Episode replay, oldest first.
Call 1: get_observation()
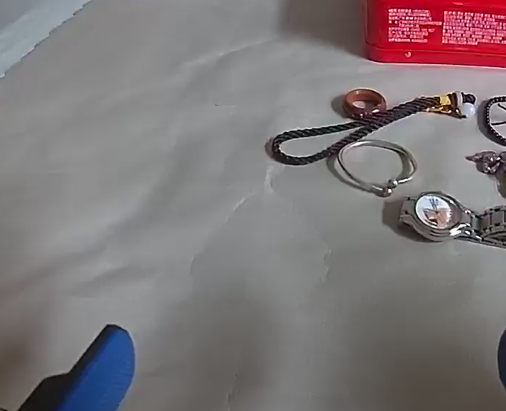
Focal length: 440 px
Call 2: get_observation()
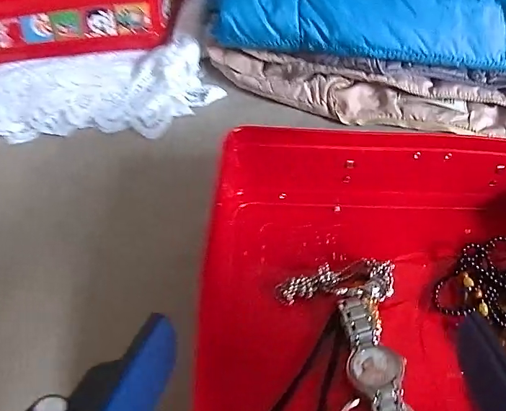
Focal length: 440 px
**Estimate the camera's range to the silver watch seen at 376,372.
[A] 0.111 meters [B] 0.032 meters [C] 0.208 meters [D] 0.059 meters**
[C]

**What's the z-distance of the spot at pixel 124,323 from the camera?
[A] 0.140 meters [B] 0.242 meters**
[B]

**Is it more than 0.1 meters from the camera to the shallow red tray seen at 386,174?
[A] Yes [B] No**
[A]

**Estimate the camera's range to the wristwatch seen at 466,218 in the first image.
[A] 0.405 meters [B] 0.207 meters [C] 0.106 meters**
[B]

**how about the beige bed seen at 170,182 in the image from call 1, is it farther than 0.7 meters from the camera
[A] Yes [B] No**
[B]

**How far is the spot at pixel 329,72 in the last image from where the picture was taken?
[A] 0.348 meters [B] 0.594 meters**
[A]

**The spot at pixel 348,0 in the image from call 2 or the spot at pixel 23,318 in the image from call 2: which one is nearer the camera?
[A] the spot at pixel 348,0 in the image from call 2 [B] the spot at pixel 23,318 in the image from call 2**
[B]

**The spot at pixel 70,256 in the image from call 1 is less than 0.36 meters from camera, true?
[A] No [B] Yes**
[B]

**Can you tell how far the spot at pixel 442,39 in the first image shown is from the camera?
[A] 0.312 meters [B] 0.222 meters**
[A]

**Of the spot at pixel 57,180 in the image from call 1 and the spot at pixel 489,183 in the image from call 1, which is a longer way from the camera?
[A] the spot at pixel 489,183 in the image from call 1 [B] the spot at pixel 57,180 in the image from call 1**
[B]

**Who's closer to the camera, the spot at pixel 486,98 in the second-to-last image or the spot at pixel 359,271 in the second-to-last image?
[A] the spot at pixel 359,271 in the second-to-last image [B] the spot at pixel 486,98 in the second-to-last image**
[A]

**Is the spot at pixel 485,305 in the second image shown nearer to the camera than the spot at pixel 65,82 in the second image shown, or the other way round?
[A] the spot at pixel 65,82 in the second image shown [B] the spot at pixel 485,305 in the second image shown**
[B]

